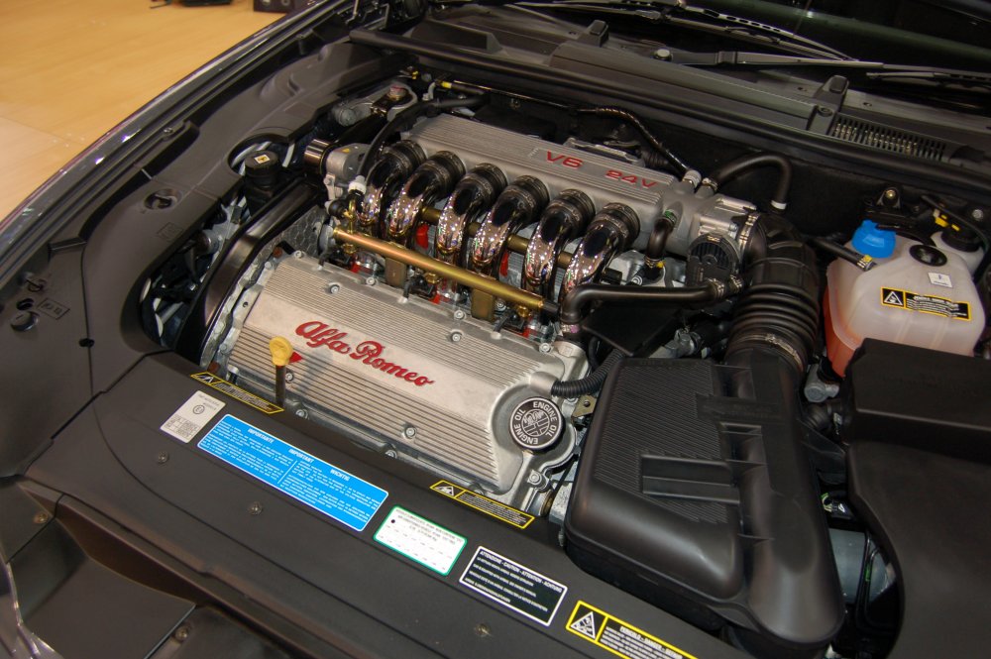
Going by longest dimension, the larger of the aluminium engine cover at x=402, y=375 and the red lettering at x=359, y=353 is the aluminium engine cover.
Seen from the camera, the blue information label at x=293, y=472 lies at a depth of 95.8 centimeters.
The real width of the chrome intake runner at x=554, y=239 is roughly 4.2 centimeters.
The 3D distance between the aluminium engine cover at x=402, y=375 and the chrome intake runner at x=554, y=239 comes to 25.4 centimeters.
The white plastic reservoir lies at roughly 103.6 centimeters from the camera.
